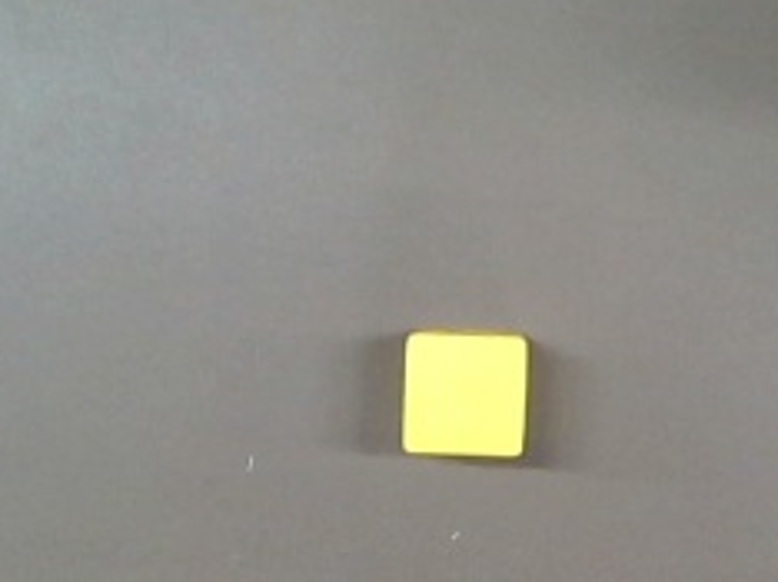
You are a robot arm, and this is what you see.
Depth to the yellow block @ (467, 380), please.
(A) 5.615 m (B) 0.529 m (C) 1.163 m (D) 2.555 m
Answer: (B) 0.529 m
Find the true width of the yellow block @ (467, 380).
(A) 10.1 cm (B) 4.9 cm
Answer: (B) 4.9 cm
